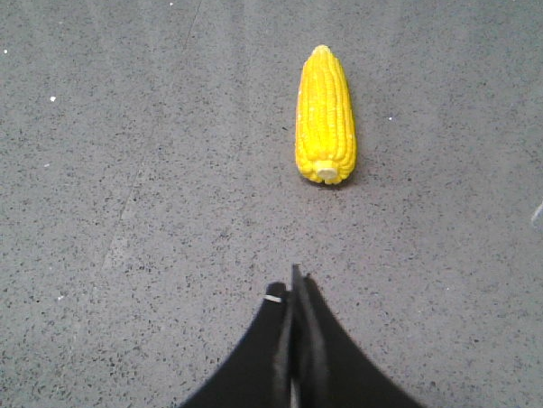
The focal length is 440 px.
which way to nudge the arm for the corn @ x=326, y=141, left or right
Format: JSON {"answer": "right"}
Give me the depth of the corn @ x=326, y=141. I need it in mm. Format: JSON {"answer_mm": 356}
